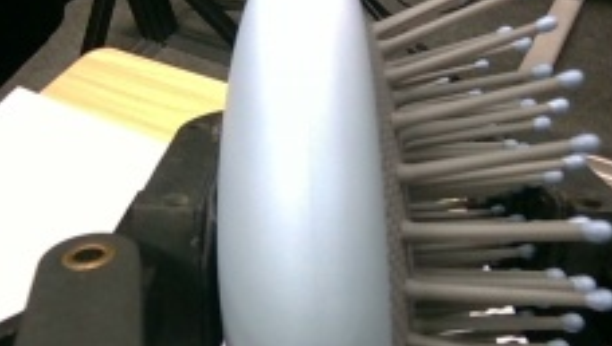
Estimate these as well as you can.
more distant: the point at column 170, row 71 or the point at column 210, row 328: point at column 170, row 71
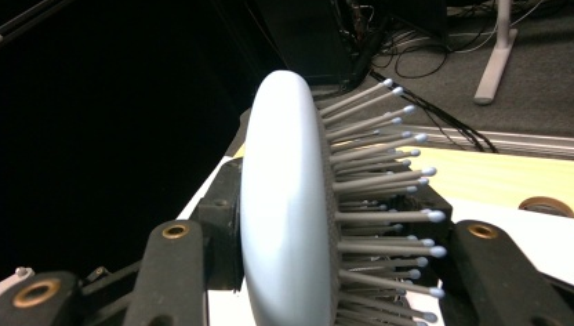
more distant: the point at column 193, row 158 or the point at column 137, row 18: point at column 193, row 158
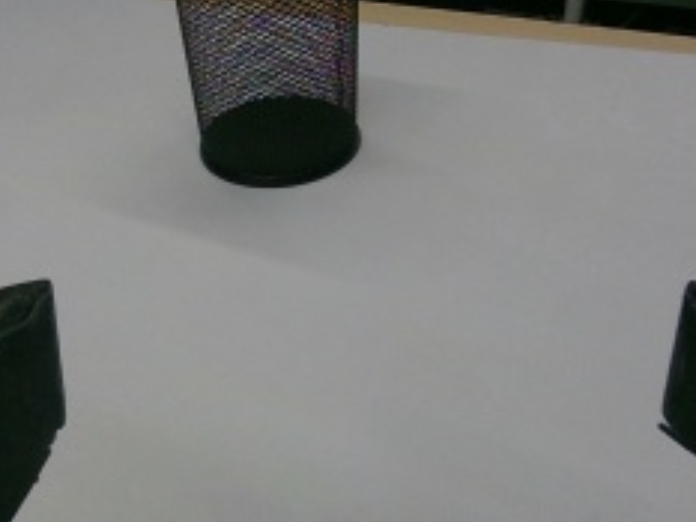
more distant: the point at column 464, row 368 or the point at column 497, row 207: point at column 497, row 207
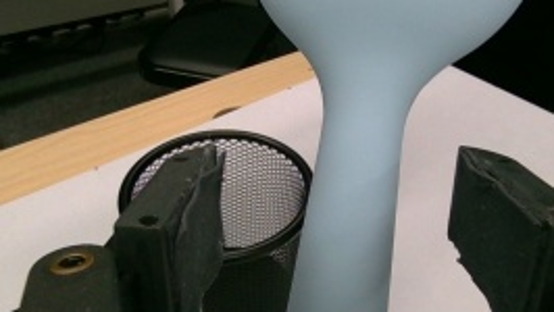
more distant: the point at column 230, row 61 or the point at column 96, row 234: point at column 230, row 61
